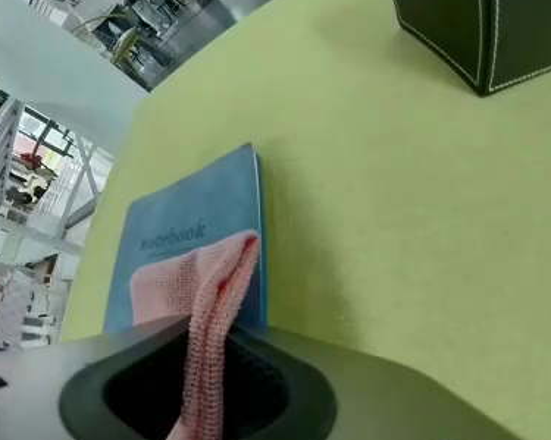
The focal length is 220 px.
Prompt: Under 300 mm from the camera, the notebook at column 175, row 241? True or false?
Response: true

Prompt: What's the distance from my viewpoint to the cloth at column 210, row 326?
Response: 88 mm

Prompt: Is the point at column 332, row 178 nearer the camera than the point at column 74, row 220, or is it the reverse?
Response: the point at column 332, row 178

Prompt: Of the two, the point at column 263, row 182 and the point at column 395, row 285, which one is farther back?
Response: the point at column 263, row 182

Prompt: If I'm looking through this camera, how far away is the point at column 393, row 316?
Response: 82 mm

